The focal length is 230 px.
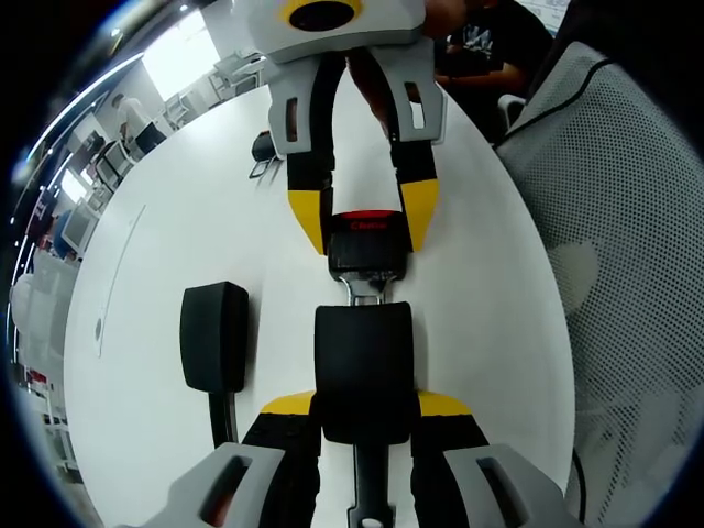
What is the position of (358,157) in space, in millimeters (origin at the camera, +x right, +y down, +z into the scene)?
(-5, -118, 204)

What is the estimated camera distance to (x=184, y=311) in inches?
5.04

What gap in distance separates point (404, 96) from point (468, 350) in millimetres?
147

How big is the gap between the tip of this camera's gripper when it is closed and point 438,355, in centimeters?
4.5

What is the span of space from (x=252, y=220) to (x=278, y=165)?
76 millimetres

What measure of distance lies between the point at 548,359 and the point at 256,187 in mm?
292

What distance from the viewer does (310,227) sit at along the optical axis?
0.460ft

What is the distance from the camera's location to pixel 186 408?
0.420 ft

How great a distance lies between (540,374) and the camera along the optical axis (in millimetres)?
111

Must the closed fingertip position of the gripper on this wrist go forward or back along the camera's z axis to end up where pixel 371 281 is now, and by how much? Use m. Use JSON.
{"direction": "forward", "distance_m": 0.026}

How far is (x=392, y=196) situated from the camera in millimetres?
179

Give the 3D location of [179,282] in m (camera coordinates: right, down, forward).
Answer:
(-0.179, 0.002, 0.177)

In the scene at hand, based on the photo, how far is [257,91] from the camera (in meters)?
0.40

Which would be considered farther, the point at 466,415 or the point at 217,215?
the point at 217,215

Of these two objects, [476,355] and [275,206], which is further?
[275,206]

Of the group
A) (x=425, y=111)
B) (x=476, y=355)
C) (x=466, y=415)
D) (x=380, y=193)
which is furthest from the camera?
(x=380, y=193)

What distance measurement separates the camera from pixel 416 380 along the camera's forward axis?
0.12m

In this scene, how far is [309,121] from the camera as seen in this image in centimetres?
10.5

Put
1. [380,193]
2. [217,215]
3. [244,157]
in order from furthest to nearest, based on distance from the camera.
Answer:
[244,157] > [217,215] > [380,193]

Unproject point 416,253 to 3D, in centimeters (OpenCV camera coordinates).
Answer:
(3.7, -1.8, 15.6)

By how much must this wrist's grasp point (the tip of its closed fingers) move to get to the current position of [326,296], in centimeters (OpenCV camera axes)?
(-2.8, -4.8, 3.6)

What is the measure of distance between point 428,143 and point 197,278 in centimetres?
21.0

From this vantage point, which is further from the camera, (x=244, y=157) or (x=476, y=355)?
(x=244, y=157)

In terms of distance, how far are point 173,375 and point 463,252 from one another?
0.26m

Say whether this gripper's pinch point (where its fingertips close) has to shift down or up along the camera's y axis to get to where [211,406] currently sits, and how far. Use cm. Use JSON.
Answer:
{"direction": "down", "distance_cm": 3.0}

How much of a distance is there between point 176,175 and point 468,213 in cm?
43.7

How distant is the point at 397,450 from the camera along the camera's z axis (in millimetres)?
108
